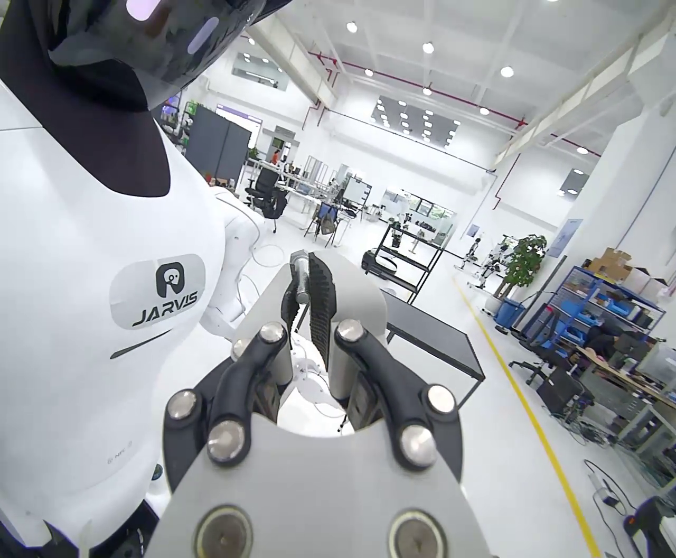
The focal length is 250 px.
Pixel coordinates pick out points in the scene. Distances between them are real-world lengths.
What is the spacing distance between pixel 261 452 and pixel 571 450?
354.1cm

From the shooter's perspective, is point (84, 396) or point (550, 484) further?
point (550, 484)

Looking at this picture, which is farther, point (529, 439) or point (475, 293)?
point (475, 293)

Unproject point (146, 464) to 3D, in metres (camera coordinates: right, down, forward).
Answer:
(-0.292, 0.321, 0.406)

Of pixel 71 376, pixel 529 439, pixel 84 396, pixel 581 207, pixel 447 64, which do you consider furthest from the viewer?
pixel 447 64

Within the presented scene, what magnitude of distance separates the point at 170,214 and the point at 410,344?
937mm

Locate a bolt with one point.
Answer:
(301, 277)

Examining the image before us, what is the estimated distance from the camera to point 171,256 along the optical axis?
0.792 ft

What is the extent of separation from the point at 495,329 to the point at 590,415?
1.826 m

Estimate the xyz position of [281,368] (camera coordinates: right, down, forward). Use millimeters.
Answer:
(-15, 34, 88)

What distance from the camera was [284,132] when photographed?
6371 mm

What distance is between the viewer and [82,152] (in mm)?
191

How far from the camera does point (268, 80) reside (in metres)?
6.062

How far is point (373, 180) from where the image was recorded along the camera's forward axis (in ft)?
21.612

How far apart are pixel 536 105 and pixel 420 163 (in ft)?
8.272

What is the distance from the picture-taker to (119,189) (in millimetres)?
209

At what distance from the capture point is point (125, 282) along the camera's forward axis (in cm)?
20.6

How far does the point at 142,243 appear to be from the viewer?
21.8 cm
